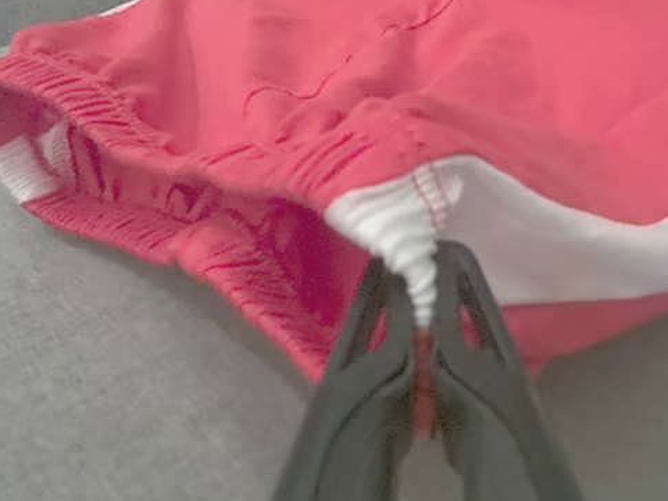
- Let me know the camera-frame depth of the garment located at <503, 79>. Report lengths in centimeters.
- Looks like 23.3 cm.
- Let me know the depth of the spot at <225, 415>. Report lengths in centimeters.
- Looks like 17.5 cm.
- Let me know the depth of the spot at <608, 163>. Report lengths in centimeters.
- Looks like 19.7 cm.
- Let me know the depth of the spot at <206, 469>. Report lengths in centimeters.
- Looks like 16.7 cm.
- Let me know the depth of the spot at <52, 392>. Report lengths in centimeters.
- Looks like 18.3 cm.
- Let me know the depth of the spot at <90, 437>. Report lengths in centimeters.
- Looks like 17.4 cm.
